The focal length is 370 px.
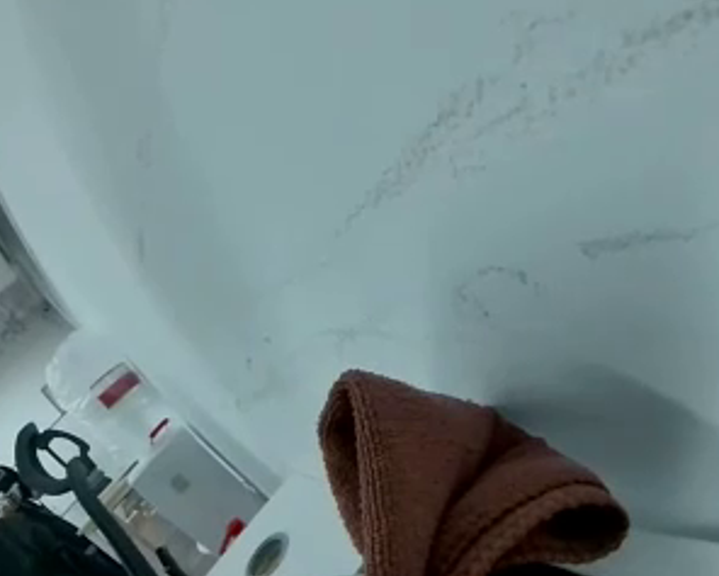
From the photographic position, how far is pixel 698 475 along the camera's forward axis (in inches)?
2.81

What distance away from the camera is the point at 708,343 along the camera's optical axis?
0.06 meters

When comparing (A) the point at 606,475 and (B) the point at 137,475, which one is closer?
(A) the point at 606,475

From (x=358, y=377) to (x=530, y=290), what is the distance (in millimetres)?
53

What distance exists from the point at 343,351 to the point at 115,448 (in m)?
1.36

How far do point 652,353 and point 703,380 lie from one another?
1.5cm

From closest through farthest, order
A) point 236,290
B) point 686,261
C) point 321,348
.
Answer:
point 686,261
point 321,348
point 236,290

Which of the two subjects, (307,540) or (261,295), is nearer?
(261,295)

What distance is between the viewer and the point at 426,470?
83mm

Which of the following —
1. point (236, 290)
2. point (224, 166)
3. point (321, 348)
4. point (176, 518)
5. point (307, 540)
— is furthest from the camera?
point (176, 518)

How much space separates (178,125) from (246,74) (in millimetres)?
60

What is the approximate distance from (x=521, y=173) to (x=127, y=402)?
57.50 inches

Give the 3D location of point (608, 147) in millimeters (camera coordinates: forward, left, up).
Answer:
(62, -46, 30)

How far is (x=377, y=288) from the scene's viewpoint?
0.13 meters

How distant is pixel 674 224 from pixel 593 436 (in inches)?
2.88

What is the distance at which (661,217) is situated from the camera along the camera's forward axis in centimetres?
6.0

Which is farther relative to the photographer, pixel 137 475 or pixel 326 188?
pixel 137 475

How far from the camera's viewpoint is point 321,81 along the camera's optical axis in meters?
0.10

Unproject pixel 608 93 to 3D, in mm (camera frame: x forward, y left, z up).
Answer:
(58, -43, 39)

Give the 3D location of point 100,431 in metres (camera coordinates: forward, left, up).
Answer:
(1.107, 0.924, -0.436)

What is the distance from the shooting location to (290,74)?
10.6cm

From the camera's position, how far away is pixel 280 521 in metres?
0.38

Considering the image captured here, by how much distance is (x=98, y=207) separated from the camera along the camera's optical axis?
0.32 m
